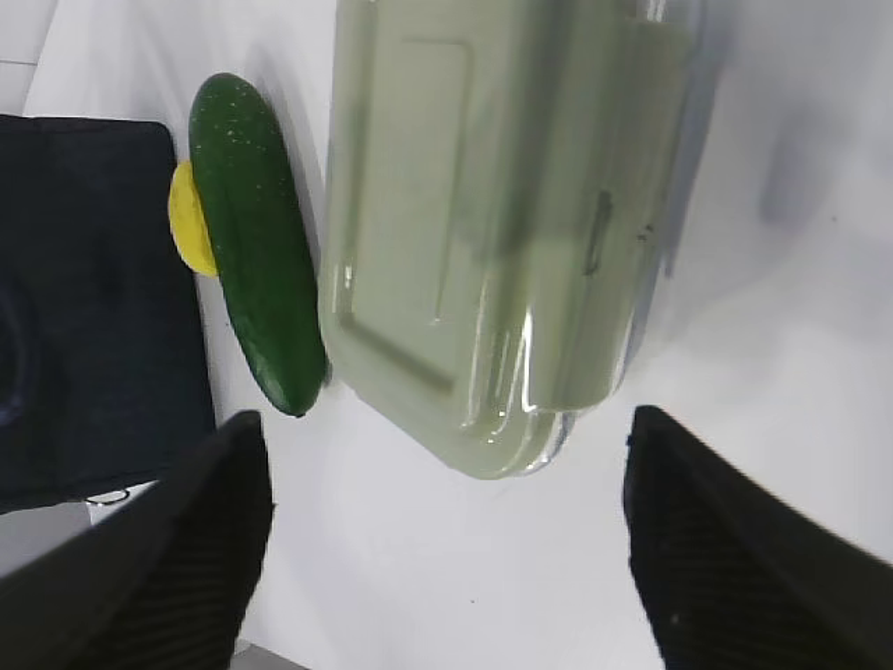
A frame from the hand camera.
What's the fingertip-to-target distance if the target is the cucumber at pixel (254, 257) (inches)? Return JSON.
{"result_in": 8.8}
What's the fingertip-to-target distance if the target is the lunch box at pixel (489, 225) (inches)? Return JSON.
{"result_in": 2.3}
